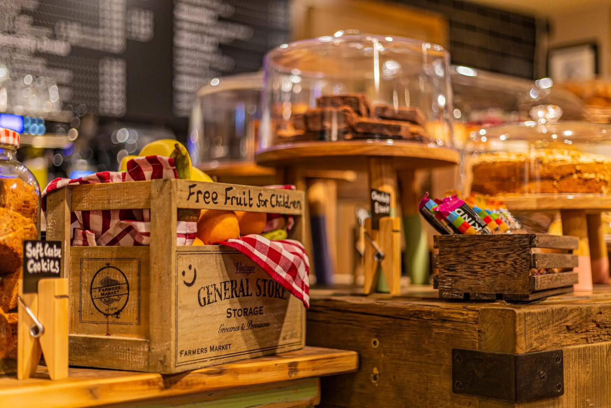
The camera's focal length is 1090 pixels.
Query: Depth estimate for the wooden crate at (x=173, y=282), please. Measure in metres. Round it.
Result: 1.2 m
Query: What's the range from the camera to the dark wooden crate at (x=503, y=266)? Measure in metres. Round it.
Result: 1.4 m
Query: Let me know whether the spot at pixel (x=206, y=255) is farther from the camera than 3 m. Return a boolean.
Result: false
Query: How far apart are the wooden crate at (x=173, y=282) and the dark wooden crate at (x=503, y=266) in real space, point to point? Measure in metres. Round it.
Result: 0.4 m
